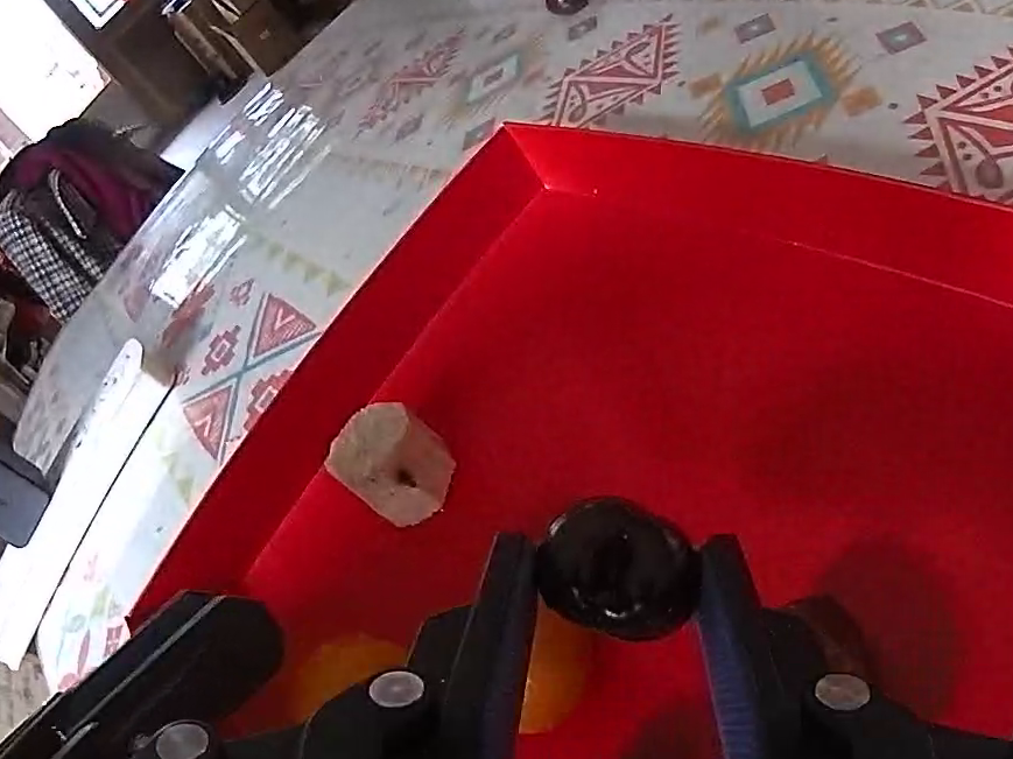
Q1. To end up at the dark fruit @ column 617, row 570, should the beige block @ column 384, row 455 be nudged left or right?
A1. Right

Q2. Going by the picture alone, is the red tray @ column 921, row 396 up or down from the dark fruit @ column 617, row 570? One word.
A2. Up

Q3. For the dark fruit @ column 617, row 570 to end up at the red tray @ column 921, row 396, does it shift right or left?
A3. Right

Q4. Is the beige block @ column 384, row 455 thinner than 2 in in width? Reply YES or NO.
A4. YES

